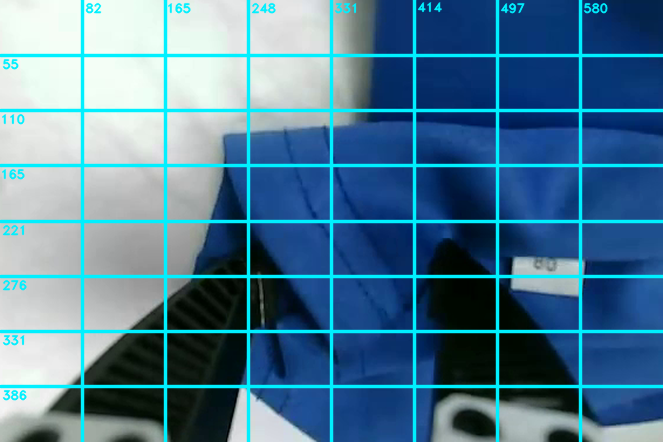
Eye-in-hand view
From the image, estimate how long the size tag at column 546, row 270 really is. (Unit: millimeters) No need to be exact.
18 millimetres
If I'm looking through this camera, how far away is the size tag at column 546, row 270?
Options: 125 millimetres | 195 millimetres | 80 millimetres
125 millimetres
